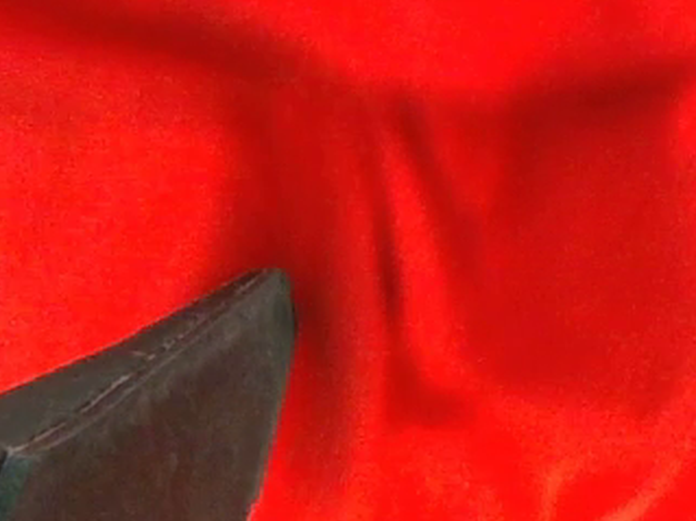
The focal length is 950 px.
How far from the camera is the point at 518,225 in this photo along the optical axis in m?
0.159

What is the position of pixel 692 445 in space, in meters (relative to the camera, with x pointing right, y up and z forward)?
(0.062, -0.034, 0.165)

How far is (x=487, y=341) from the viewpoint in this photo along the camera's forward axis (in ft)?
0.537

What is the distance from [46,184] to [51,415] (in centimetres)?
6.7

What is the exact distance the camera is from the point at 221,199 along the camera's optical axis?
15.8cm

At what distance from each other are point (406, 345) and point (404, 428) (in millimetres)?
15

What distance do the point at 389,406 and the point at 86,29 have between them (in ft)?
0.255

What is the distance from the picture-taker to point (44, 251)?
0.161 metres

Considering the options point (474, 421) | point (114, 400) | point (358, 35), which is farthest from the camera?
point (474, 421)

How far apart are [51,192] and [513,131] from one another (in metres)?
0.073

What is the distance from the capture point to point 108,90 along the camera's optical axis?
0.504 feet

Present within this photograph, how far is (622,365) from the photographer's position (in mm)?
161

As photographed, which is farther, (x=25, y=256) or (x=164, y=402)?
(x=25, y=256)

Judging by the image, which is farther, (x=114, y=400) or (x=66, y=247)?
(x=66, y=247)

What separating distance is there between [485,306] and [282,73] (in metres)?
0.051

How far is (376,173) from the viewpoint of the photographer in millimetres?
155

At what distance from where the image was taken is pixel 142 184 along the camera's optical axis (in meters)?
0.158

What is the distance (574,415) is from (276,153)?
6.8 centimetres

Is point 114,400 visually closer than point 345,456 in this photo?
Yes

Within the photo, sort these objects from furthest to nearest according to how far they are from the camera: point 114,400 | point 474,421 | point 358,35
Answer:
point 474,421
point 358,35
point 114,400

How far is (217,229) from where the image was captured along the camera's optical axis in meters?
0.160

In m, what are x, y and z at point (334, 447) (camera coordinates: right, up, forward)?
(-0.001, -0.032, 0.169)

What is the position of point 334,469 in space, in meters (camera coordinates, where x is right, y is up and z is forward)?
(-0.001, -0.036, 0.171)
